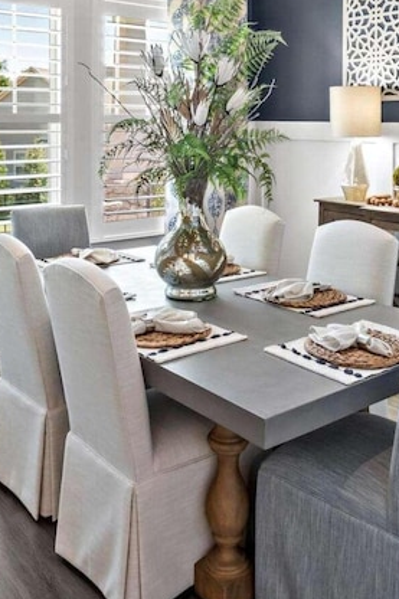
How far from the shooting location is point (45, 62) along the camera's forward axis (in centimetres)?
433

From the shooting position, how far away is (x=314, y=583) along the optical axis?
2014 mm

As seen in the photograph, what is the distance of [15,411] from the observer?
8.94 ft

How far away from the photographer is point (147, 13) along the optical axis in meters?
4.71

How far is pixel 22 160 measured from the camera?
439 cm

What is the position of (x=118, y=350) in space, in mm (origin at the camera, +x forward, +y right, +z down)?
(1931, -205, 119)

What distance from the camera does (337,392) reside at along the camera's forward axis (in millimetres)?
1824

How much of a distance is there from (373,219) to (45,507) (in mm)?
2296

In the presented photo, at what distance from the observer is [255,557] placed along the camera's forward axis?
2.20 metres

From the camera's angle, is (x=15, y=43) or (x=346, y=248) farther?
(x=15, y=43)

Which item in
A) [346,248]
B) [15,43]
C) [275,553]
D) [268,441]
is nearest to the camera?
[268,441]

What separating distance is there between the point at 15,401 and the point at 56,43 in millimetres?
2547

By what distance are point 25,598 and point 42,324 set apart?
771 millimetres

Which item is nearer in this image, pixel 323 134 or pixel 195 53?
pixel 195 53

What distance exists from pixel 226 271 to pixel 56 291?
3.67ft

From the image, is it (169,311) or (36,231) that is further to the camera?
(36,231)

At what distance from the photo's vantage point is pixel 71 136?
4528 millimetres

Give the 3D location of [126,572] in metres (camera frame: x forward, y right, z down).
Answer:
(2.15, -0.19, 0.71)

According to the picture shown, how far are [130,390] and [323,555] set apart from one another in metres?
0.63

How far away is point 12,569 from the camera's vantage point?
2434mm

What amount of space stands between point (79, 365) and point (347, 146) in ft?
10.5

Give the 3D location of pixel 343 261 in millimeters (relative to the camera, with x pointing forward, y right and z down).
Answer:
(2844, 568, -158)

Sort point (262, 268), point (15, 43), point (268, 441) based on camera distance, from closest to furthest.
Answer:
point (268, 441), point (262, 268), point (15, 43)
